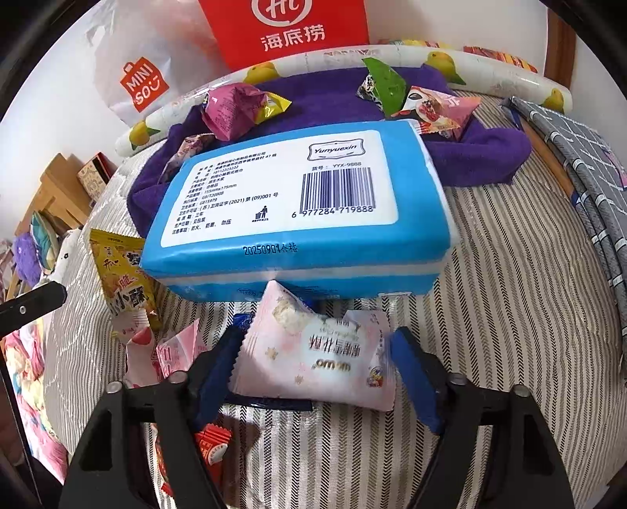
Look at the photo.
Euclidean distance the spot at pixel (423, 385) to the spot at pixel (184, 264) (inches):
4.5
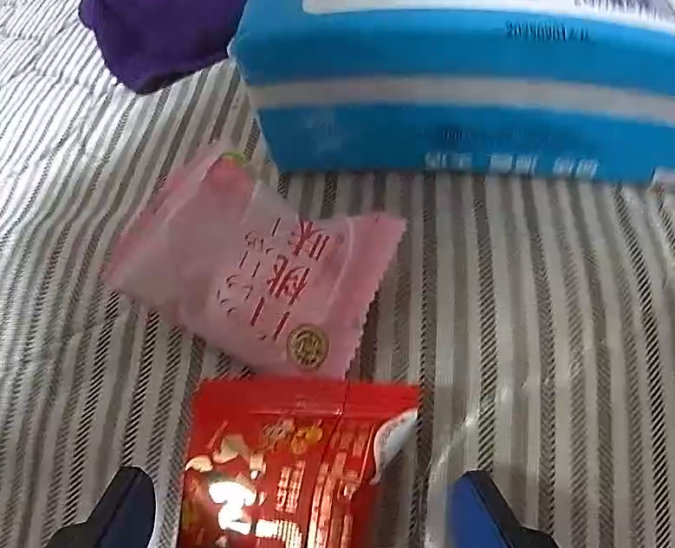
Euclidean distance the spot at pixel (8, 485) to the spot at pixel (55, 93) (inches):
7.7
